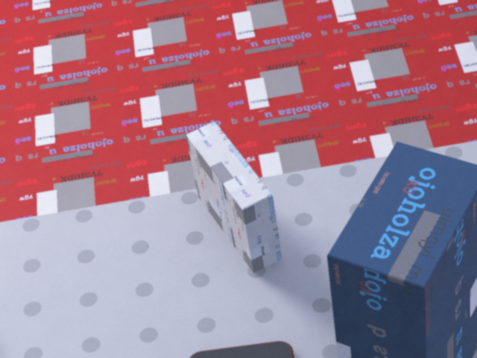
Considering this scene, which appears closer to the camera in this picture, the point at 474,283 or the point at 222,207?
the point at 474,283

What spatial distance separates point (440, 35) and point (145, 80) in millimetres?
560

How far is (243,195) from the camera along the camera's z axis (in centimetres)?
93.8

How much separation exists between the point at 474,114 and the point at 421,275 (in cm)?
162.1

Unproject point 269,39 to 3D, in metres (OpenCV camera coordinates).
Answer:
(0.059, -0.266, 2.532)

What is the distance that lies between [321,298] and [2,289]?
0.795ft

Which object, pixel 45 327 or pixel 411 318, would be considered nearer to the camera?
pixel 411 318

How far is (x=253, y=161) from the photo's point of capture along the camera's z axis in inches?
91.17

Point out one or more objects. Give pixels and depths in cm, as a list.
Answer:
- box (235,196): 93.9 cm

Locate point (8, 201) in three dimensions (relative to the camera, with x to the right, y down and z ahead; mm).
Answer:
(-404, 39, 2320)

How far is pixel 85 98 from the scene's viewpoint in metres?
2.480

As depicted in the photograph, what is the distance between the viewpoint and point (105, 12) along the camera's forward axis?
2647mm

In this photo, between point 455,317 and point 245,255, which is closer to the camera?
point 455,317

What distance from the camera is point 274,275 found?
97.9 centimetres

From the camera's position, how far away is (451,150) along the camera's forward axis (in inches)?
41.11

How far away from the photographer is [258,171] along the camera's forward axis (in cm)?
229.8

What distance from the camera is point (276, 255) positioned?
0.982m

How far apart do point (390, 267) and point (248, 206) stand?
195mm
